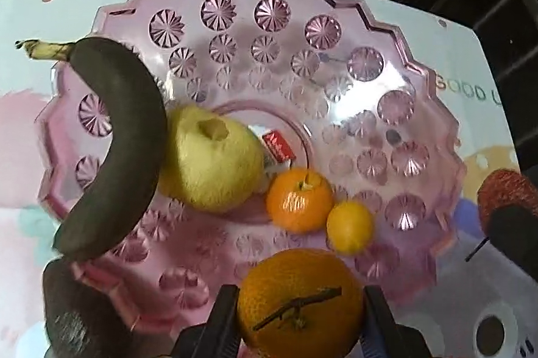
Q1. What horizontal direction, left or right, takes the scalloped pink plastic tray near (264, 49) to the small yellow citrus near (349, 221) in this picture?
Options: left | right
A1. right

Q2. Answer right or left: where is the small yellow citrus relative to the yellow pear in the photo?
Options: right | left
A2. right

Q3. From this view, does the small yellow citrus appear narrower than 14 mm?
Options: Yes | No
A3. No

